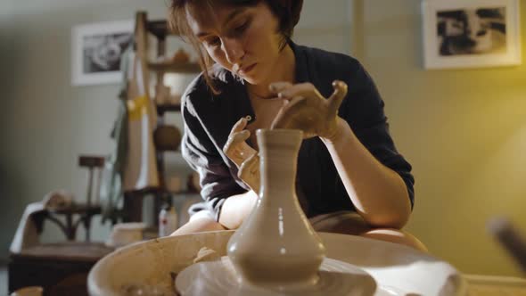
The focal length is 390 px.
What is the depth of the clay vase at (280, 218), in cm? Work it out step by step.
Opposite edges: (275, 129), (275, 286)
Physical size ≈ 16.8 cm
Size in the image = 286 - 129 = 157 px
Depth = focal length * physical size / size in the image = 390 * 16.8 / 157 = 41.7 cm
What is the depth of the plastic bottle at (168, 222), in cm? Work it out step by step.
Opposite edges: (167, 203), (167, 236)
Physical size ≈ 15.0 cm
Size in the image = 236 - 203 = 33 px
Depth = focal length * physical size / size in the image = 390 * 15.0 / 33 = 177.3 cm
